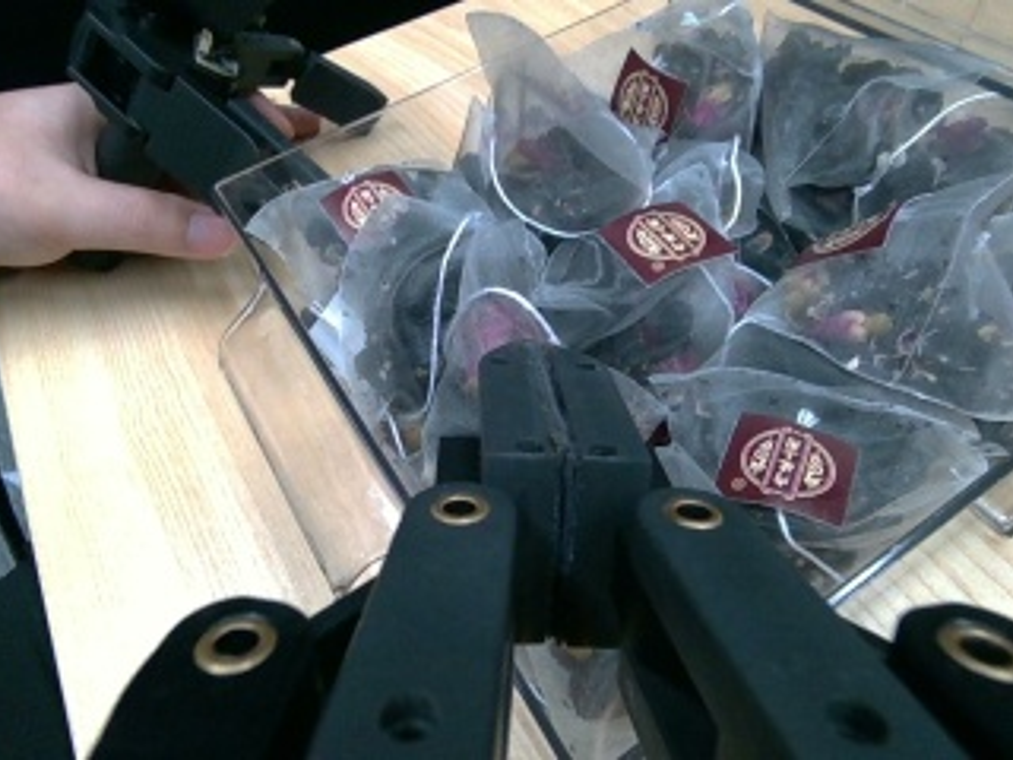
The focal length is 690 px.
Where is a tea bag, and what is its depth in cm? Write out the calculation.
Location: (568, 156)
Edge pixels: (495, 178), (578, 82)
Apparent size = sqrt((578 - 495)^2 + (178 - 82)^2) = 127 px
Real size: about 2.7 cm
Distance from the camera = focal length * real size / apparent size = 690 * 2.7 / 127 = 14.7 cm
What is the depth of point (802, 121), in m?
0.155
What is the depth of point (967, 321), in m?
0.118
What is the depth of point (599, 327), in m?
0.134
